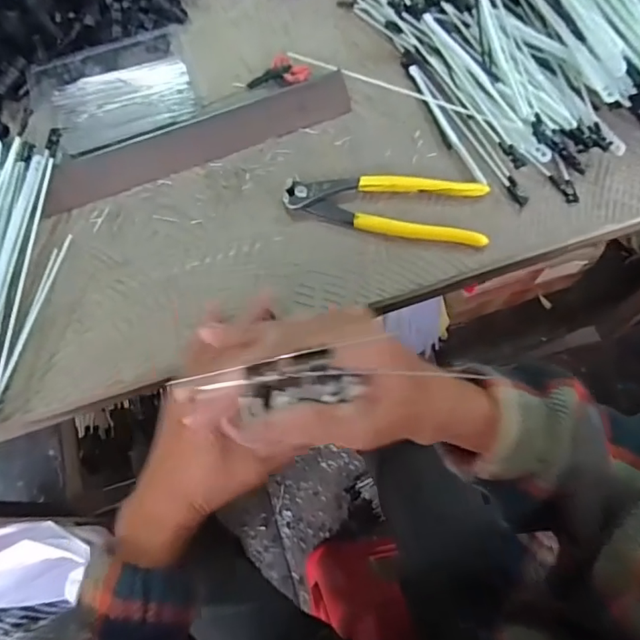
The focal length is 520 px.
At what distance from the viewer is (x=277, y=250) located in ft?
1.372

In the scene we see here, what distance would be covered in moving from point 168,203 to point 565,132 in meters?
0.341

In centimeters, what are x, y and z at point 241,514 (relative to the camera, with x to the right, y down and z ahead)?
(-16.8, 41.7, 111.0)

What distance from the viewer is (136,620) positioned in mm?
267

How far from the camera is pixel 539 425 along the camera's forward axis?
289mm

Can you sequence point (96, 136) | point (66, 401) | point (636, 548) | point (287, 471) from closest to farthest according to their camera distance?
point (636, 548) < point (66, 401) < point (96, 136) < point (287, 471)

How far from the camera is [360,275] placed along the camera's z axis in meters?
0.408

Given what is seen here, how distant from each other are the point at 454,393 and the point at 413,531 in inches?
11.81

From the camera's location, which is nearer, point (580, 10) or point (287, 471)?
point (580, 10)

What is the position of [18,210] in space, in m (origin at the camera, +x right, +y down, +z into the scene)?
(-0.237, -0.087, 0.407)

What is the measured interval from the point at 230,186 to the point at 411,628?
475 mm

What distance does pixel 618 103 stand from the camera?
0.431 meters

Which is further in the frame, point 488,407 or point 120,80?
point 120,80

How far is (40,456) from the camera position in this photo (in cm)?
119.2

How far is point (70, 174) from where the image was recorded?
0.453 meters

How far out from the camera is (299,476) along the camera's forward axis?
113.1cm

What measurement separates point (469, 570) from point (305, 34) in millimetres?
546

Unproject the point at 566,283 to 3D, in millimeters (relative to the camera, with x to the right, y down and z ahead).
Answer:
(580, -85, 1209)

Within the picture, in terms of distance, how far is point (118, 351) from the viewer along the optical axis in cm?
39.4

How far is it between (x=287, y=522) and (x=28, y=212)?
2.876 feet

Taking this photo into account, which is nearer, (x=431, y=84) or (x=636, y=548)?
(x=636, y=548)

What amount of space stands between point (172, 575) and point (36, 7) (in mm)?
485

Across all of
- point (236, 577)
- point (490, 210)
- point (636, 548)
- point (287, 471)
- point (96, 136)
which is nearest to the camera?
point (636, 548)
